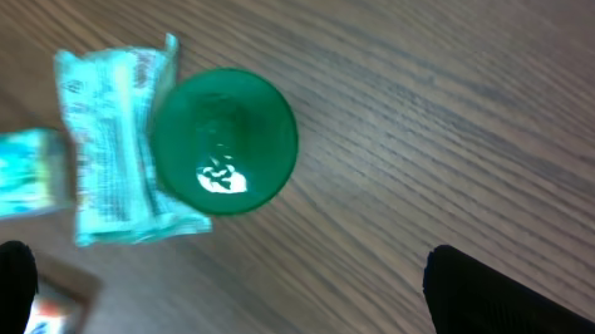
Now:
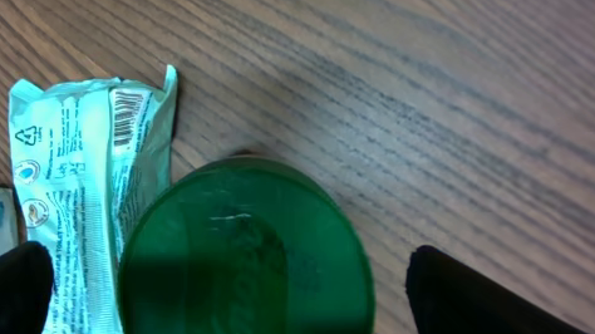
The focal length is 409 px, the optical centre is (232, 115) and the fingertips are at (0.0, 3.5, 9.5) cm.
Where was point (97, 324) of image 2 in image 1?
[130, 203]
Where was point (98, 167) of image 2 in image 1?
[125, 102]
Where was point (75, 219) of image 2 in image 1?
[111, 136]
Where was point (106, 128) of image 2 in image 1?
[128, 76]
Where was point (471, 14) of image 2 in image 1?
out of view
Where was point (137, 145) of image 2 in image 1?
[152, 85]
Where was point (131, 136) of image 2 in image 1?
[146, 80]
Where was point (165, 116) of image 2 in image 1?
[170, 69]
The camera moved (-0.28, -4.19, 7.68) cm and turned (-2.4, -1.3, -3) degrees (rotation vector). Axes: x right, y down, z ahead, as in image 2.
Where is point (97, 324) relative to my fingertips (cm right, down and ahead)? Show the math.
Match in image 1: (130, 203)
Lens distortion: small
With the camera's turn undone = (130, 203) rotated by (2.4, 1.3, 3) degrees = (137, 180)
Disparity in y = 180 - 324 = -144 px
Pixels from centre = 180 - 115 = 65 px
Depth = (focal length * move down - pixels from centre * move ahead) / disparity = (409 * (-4.19) - 65 * 7.68) / (-144) = (-1713.71 - 499.2) / (-144) = -2212.91 / (-144) = 15.4 cm
Right of the camera = (x - centre x) * depth / focal length = (97 - 232) * 15.4 / 409 = -5.1 cm
Down from the camera = (y - centre y) * depth / focal length = (324 - 115) * 15.4 / 409 = 7.9 cm
From the fingertips = (right, down, depth) - fingertips = (-5.1, 7.9, 15.4) - (0.0, 3.5, 9.5) = (-5.1, 4.4, 5.9) cm
If I closed now, would that point be between the fingertips? no
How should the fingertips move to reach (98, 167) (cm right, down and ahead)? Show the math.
Match in image 1: (125, 102)
Lens distortion: small
With the camera's turn undone = (125, 102) rotated by (2.4, 1.3, 3) degrees = (136, 80)
Disparity in y = 80 - 167 = -87 px
Pixels from centre = 80 - 115 = -35 px
Depth = (focal length * move down - pixels from centre * move ahead) / disparity = (409 * (-4.19) - (-35) * 7.68) / (-87) = (-1713.71 - (-268.8)) / (-87) = -1444.91 / (-87) = 16.6 cm
Right of the camera = (x - centre x) * depth / focal length = (98 - 232) * 16.6 / 409 = -5.4 cm
Down from the camera = (y - centre y) * depth / focal length = (167 - 115) * 16.6 / 409 = 2.1 cm
From the fingertips = (right, down, depth) - fingertips = (-5.4, 2.1, 16.6) - (0.0, 3.5, 9.5) = (-5.4, -1.4, 7.1) cm
If I closed now, would that point be between the fingertips? no
